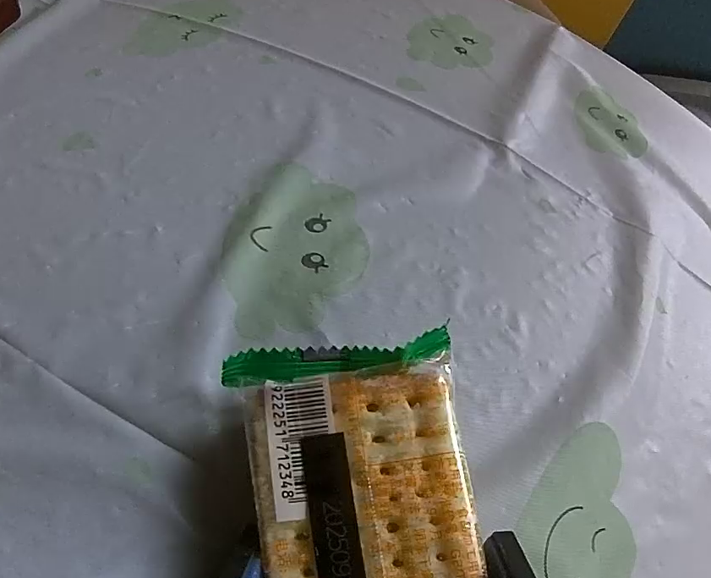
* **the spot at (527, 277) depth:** 174 millimetres
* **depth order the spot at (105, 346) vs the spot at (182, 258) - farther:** The spot at (182, 258)
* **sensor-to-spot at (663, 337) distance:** 175 millimetres
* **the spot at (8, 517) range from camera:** 100 millimetres
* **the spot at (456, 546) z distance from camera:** 97 millimetres
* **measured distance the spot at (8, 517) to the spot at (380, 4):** 290 millimetres
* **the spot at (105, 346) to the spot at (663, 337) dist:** 192 millimetres
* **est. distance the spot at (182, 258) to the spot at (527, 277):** 114 millimetres
